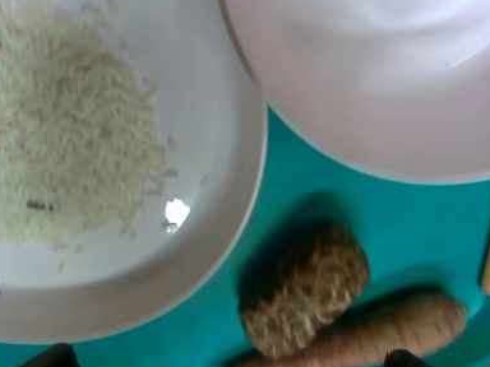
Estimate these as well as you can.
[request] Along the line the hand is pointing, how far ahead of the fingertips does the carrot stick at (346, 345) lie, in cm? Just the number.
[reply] 7.5
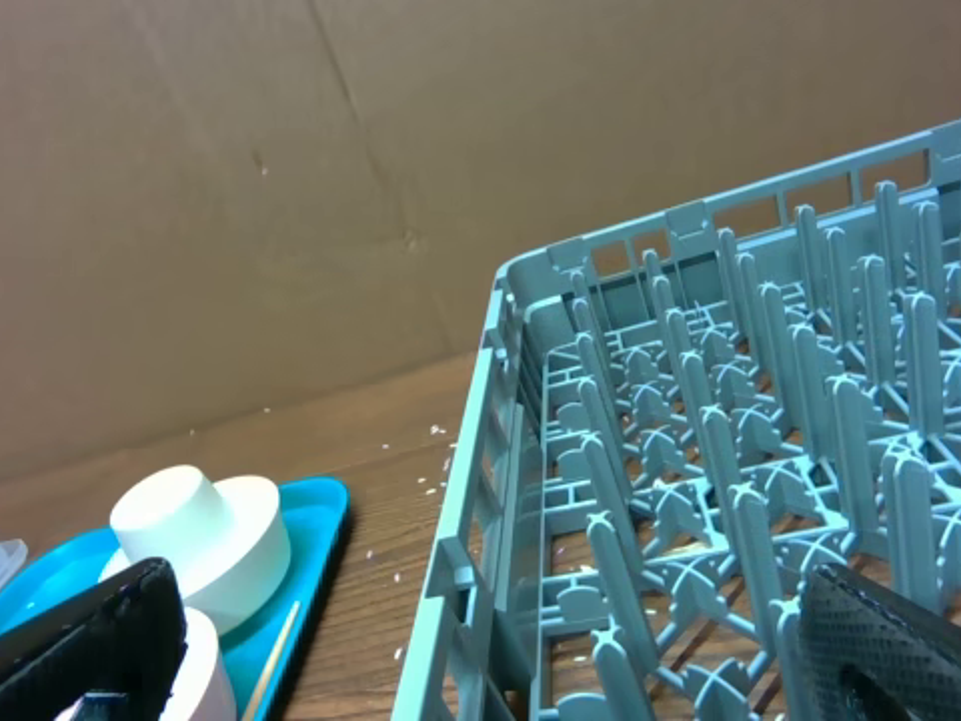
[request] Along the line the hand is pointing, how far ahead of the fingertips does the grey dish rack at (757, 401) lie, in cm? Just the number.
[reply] 28.9
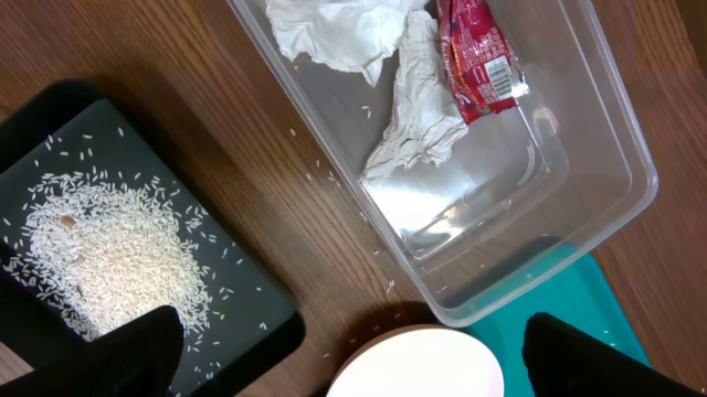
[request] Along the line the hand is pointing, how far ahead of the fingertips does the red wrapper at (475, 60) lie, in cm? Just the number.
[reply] 22.9
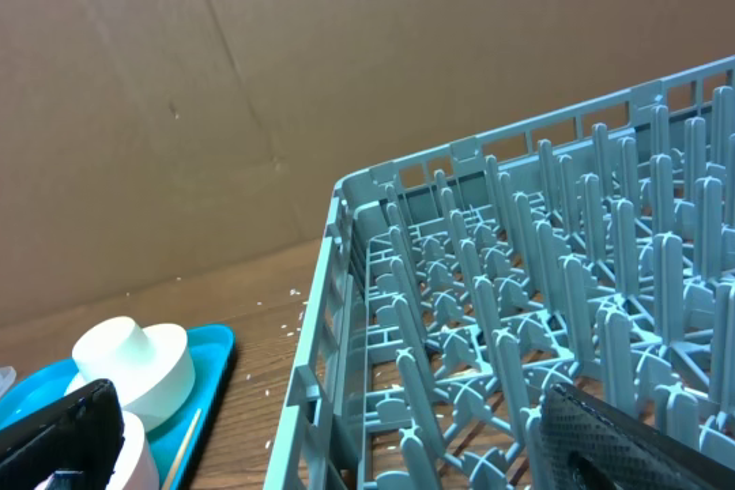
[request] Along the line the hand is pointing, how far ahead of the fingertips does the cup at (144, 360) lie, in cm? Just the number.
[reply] 23.9
